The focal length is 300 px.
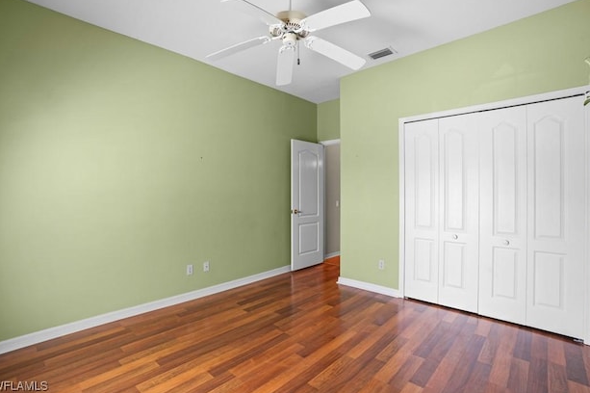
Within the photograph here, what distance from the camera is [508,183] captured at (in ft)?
9.80

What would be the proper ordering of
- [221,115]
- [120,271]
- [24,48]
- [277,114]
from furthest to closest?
[277,114], [221,115], [120,271], [24,48]

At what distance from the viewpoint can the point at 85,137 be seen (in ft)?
9.26

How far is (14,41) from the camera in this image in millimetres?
2446

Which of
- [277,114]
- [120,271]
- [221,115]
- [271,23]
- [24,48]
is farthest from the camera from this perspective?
[277,114]

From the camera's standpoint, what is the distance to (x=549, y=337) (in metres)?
2.71

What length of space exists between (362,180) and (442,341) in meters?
2.09

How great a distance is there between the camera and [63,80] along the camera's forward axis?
2.69m

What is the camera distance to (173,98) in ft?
11.4

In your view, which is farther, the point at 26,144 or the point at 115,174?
the point at 115,174

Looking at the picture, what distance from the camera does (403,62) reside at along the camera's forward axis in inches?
145

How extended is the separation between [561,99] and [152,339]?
4.25m

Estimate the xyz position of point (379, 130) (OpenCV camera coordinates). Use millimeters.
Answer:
(1100, -860, 3900)

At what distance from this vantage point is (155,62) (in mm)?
3319

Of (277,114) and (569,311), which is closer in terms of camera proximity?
(569,311)

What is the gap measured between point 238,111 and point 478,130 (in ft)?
9.70

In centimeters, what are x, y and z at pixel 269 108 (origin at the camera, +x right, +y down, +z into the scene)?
(-39, -137, 463)

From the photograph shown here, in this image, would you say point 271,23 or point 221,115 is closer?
point 271,23

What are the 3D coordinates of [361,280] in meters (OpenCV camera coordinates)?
(0.89, 1.14, 4.07)

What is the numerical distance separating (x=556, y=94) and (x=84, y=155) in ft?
14.5

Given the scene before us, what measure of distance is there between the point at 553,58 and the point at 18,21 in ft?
15.4

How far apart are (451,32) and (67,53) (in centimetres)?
377

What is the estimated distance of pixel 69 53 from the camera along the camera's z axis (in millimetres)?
2730
